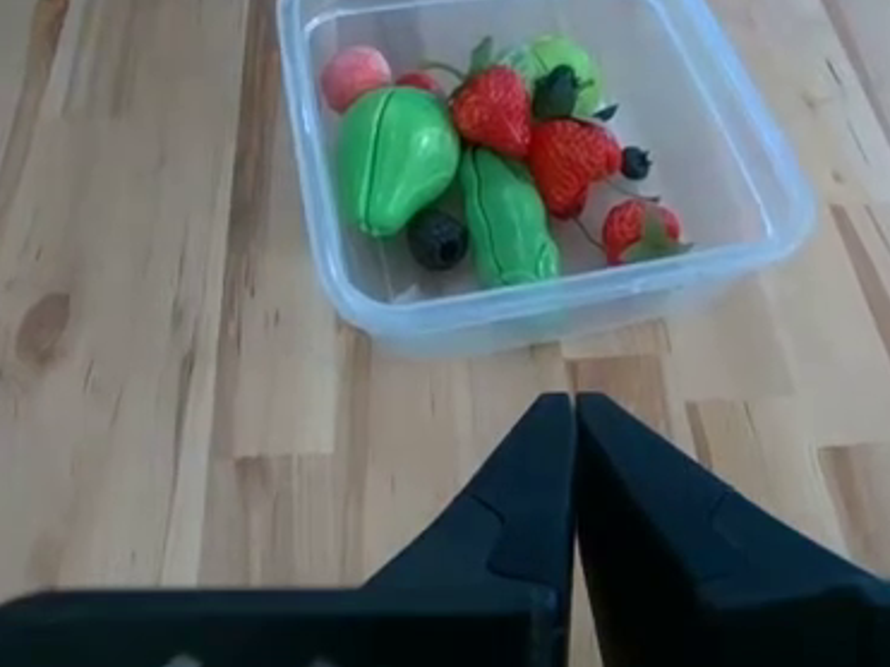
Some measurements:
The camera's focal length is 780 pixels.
(1) Ranked by vertical place in the image, with rank 1 nearest the top edge, which of the pink peach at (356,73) or the dark berry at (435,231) has the lower-numbered rank?
Solution: The pink peach
(2) If a scanner read this picture from top to bottom, which of the dark berry or the pink peach would get scanned last?
Solution: The dark berry
